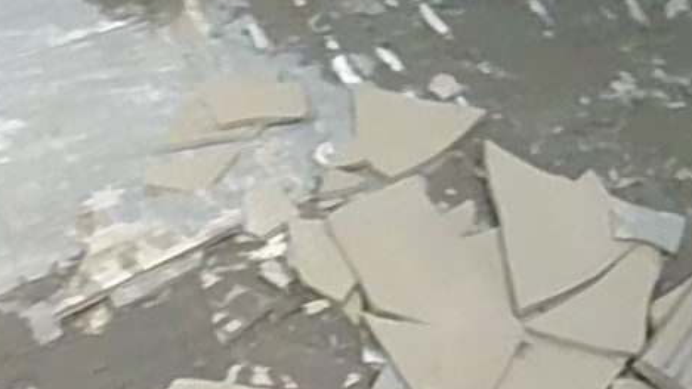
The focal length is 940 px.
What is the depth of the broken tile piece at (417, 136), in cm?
99.2
